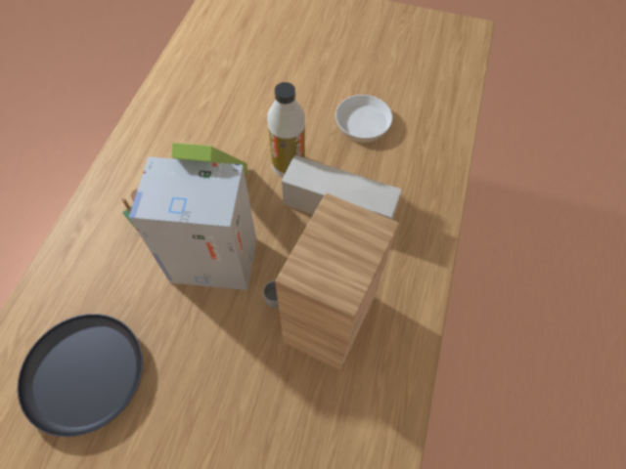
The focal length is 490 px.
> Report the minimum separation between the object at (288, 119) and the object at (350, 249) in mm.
180
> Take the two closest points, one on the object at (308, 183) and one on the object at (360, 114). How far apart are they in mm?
108
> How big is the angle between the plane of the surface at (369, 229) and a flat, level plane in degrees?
0
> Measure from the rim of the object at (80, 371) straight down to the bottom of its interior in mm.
15
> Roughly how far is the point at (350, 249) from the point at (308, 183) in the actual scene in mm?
249
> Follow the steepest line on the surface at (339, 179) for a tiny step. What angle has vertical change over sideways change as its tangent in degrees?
0
